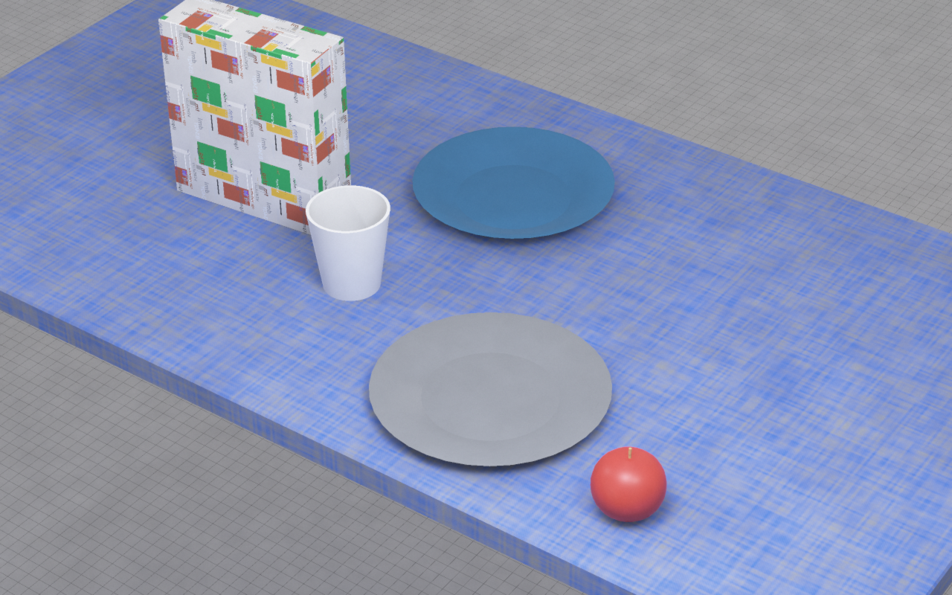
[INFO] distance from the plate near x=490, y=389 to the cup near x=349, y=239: 0.7 feet
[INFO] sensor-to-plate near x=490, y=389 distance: 6.2 feet
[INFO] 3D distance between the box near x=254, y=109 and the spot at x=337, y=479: 3.6 feet
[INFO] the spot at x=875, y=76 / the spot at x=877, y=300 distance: 6.7 feet
